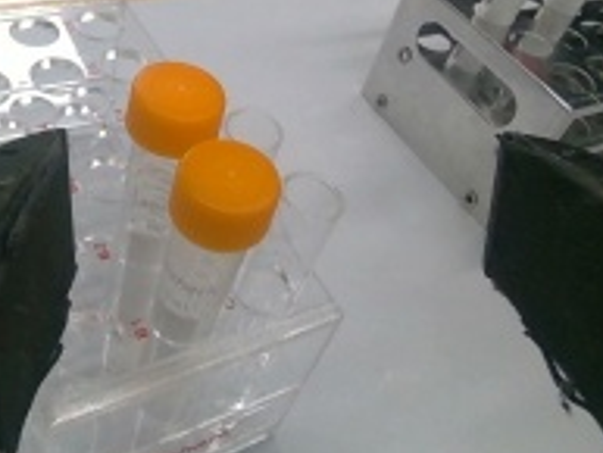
How long would a straight line from the orange-capped tubes @ column 223, row 204 to point column 485, row 160 be, in centimetres? Leave out the unit. 21.4
closer one? the orange-capped tubes @ column 223, row 204 / the metal rack @ column 563, row 76 orange-capped tubes
Judging from the image, how far is point column 460, row 429 from point column 429, row 85, in centimetres? Leave out the unit. 15.8
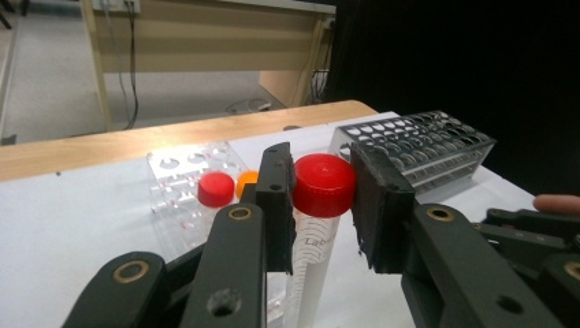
How long would a straight line from point column 268, row 226 to the red-capped tube @ column 324, row 185 be, in centimetres? Leave out the unit. 2.7
closer one? the red-capped tube @ column 324, row 185 / point column 275, row 81 red-capped tube @ column 324, row 185
Judging from the image, how far is point column 197, row 107 from point column 400, row 207, in centimetres? Leave out the unit. 197.7
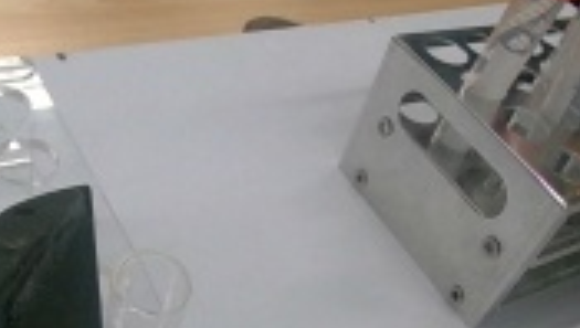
How long would a straight line from point column 227, row 164 to point column 253, row 44 be, in centimetres? Leave out the unit. 10.3
closer one? the metal rack @ column 435, row 180 / point column 44, row 293 point column 44, row 293
Judging from the image, how far is point column 528, row 299 from the metal rack @ column 435, row 180, in centimetres? Leave out the unit. 7.2
